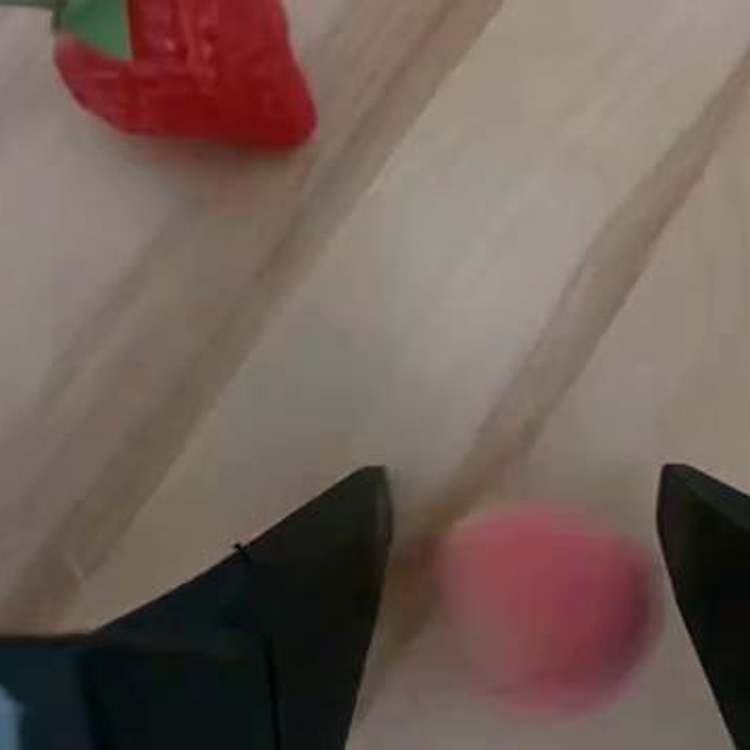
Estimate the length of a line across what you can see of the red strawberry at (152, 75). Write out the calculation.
Real span ≈ 3.1 cm
Edges: (61, 75), (305, 75)
Span in pixels = 305 - 61 = 244 px
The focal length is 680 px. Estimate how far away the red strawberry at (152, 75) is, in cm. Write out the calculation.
Distance = focal length * real span / span in pixels = 680 * 3.1 / 244 = 8.6 cm
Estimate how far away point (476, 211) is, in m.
0.11
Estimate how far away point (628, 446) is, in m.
0.12
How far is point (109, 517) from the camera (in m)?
0.10
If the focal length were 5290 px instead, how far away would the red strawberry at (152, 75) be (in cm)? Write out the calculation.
Distance = focal length * real span / span in pixels = 5290 * 3.1 / 244 = 67.2 cm
